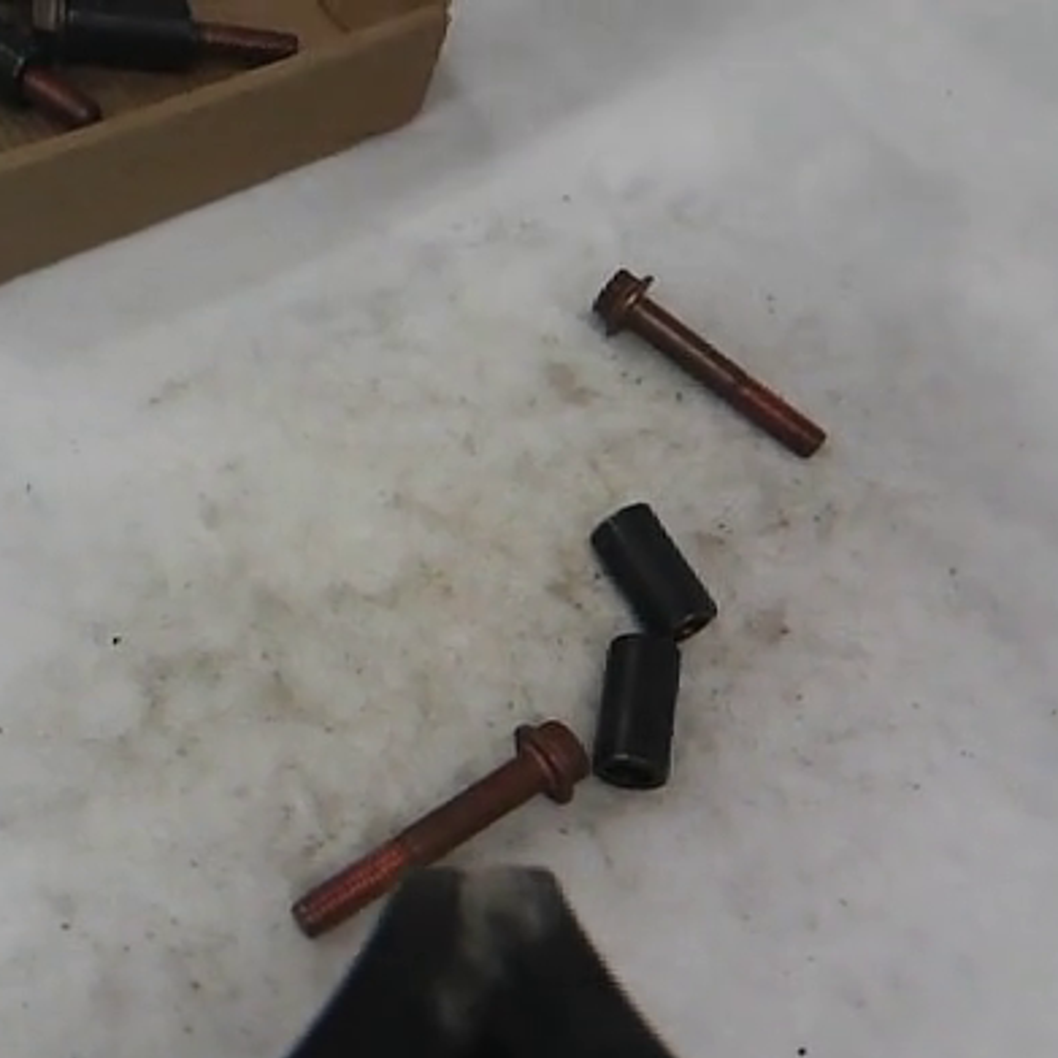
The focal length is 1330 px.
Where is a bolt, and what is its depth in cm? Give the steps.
Location: (439, 829)
Edges: (301, 897), (581, 743)
Apparent size = √((581 − 301)² + (897 − 743)²) = 320 px
Actual size ≈ 7.2 cm
Distance = focal length × actual size / apparent size = 1330 × 7.2 / 320 = 29.9 cm
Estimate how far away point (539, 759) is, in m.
0.304
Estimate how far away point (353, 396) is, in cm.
35.2
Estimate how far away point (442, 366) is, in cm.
36.3
